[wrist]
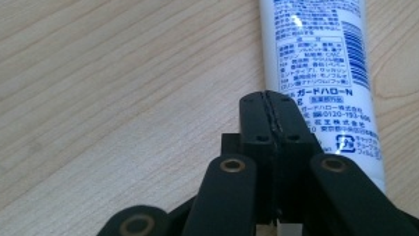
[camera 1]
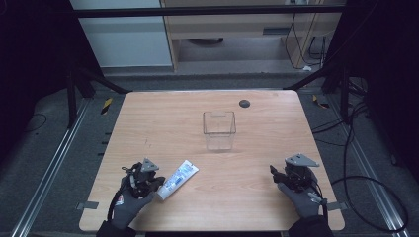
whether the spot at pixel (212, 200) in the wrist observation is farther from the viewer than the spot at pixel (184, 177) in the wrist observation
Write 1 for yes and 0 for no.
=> 0
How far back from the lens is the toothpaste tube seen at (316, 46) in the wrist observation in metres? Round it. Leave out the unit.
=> 0.12
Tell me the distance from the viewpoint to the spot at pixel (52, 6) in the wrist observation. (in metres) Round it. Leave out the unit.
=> 0.16
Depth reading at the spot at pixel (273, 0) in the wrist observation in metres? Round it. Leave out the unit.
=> 0.13
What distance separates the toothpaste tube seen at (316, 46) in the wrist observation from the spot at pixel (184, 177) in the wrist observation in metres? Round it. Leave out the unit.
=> 0.08
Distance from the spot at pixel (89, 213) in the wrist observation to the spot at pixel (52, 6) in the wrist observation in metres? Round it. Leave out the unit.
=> 0.11
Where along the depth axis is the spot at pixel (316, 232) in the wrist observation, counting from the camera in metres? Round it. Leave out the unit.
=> 0.07
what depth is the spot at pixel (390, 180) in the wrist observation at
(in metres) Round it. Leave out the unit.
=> 0.13
